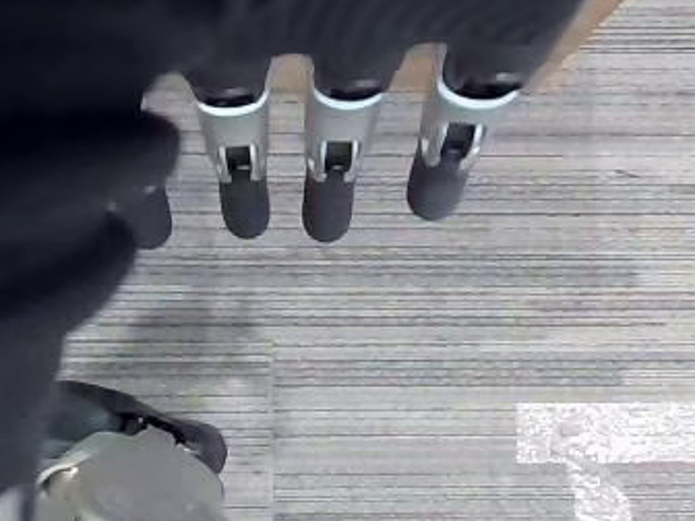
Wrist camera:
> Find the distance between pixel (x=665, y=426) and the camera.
It's about 0.735 m away.
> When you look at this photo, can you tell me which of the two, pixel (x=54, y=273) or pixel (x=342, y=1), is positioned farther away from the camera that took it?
Pixel (x=342, y=1) is the more distant one.
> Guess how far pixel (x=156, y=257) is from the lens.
That's 0.645 m.
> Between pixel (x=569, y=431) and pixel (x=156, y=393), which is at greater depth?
Pixel (x=569, y=431), I'd say.
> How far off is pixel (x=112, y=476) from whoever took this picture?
0.288 m or so.
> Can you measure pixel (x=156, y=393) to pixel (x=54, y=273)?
Roughly 0.592 m in a straight line.
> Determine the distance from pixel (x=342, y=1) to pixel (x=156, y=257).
roughly 0.598 m
